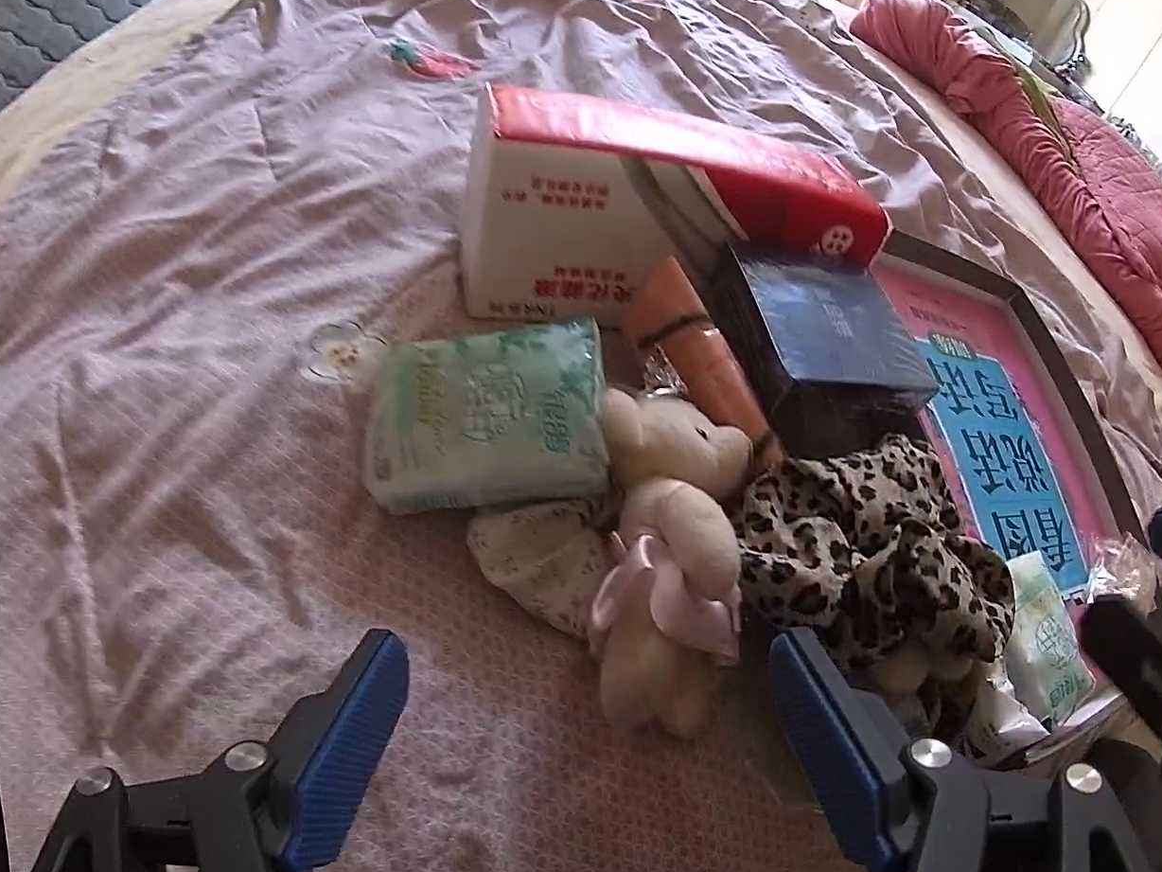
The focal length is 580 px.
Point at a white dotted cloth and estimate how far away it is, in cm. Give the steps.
Pixel: (534, 569)
Edges: (536, 504), (545, 622)
Size in pixels = √((545 - 536)² + (622 - 504)²) = 118 px
Actual size ≈ 3.6 cm
Distance = focal length · actual size / size in pixels = 580 · 3.6 / 118 = 17.7 cm
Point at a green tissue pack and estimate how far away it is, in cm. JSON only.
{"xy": [486, 418], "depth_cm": 16.9}
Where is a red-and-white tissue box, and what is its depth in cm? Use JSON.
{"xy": [600, 200], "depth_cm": 19.3}
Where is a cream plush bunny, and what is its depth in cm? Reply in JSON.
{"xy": [674, 541], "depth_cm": 14.8}
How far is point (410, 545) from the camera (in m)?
0.18
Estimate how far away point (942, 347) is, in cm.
31.1
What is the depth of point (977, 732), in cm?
15.6
